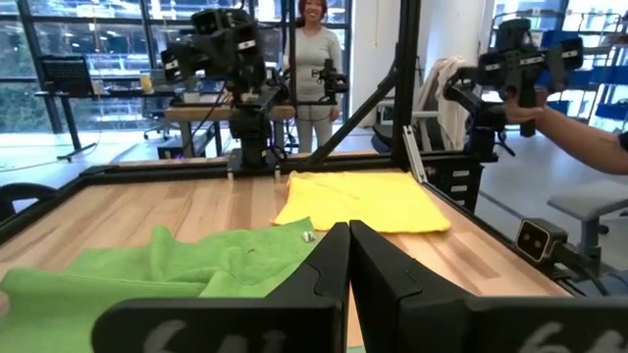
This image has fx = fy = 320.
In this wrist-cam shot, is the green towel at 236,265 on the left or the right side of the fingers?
Left
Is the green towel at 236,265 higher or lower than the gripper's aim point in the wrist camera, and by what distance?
18.6 centimeters down
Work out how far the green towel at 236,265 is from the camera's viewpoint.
40.5 centimeters
